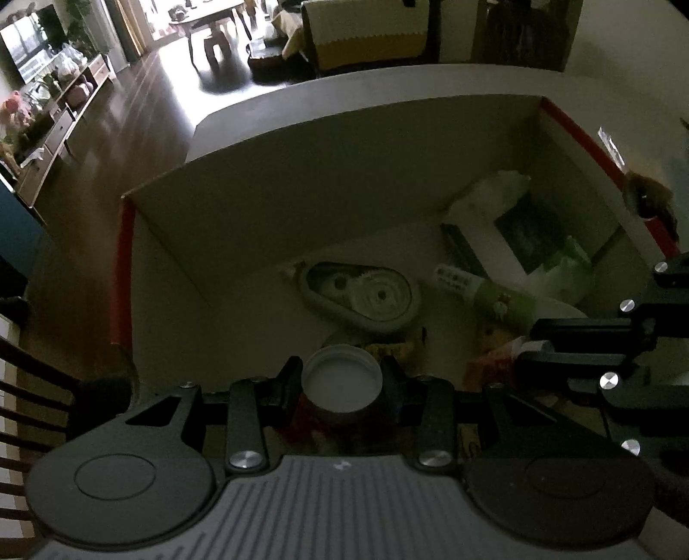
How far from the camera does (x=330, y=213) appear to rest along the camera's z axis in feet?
0.704

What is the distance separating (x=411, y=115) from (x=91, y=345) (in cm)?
144.1

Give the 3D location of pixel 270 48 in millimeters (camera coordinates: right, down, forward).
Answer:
(-525, -1750, 1847)

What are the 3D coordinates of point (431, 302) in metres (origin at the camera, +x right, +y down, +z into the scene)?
(0.059, 0.010, 0.211)

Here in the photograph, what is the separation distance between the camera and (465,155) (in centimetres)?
20.4

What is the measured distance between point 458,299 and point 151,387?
0.189 m

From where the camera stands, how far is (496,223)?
8.07 inches

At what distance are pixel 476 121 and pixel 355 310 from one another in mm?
151

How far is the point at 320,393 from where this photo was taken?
0.135 metres

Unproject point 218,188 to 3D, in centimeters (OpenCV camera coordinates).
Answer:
(-7.1, -5.7, 16.9)

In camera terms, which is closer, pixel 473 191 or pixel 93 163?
pixel 473 191

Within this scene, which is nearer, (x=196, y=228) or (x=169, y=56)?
(x=196, y=228)

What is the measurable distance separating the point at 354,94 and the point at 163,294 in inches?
12.76

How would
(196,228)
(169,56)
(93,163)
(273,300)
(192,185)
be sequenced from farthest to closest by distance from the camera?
(169,56), (93,163), (273,300), (196,228), (192,185)

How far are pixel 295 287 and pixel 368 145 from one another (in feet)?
0.351

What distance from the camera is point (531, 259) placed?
182 millimetres

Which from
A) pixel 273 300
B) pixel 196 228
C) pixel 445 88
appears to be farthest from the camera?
pixel 445 88

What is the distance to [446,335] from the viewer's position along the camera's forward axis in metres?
0.200

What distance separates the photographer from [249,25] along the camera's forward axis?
2.391 metres

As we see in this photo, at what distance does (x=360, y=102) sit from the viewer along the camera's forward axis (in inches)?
13.16

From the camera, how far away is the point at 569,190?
18.0cm

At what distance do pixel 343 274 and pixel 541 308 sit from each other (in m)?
0.129

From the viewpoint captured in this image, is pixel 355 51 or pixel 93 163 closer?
pixel 355 51
